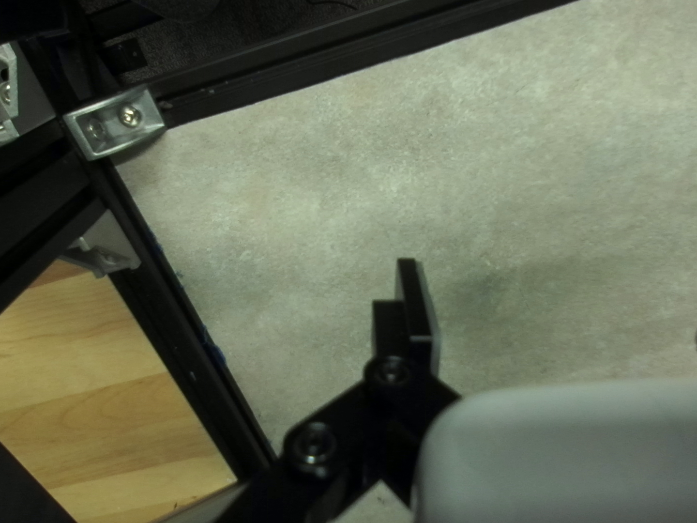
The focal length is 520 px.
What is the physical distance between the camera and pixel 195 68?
8.45 inches

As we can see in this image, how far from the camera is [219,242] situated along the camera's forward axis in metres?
0.251

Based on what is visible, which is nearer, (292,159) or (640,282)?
(292,159)

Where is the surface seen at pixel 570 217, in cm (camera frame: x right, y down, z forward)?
(10.7, -2.1, 24.7)

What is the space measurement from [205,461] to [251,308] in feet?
0.427

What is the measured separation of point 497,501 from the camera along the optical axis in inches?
2.62

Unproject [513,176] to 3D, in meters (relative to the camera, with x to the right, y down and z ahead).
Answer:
(0.076, -0.039, 0.236)

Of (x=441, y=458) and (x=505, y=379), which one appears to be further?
(x=505, y=379)

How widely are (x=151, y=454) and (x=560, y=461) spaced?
31.9 centimetres

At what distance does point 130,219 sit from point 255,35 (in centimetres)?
90.3

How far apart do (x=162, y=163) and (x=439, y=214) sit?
0.129m

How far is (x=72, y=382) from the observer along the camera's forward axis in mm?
297

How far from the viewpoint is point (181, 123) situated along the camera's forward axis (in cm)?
22.3

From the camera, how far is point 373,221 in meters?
0.247

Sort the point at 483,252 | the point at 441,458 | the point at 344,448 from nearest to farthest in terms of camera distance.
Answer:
the point at 441,458, the point at 344,448, the point at 483,252

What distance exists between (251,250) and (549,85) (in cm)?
15.3

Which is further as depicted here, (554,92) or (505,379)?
(505,379)

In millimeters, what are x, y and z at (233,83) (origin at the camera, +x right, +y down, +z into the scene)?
(-48, -75, 217)

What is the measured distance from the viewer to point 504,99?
0.219m

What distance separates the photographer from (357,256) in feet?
0.841

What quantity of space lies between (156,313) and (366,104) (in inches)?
5.52

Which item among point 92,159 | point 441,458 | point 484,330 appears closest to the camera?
point 441,458

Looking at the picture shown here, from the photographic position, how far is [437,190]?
0.239 m
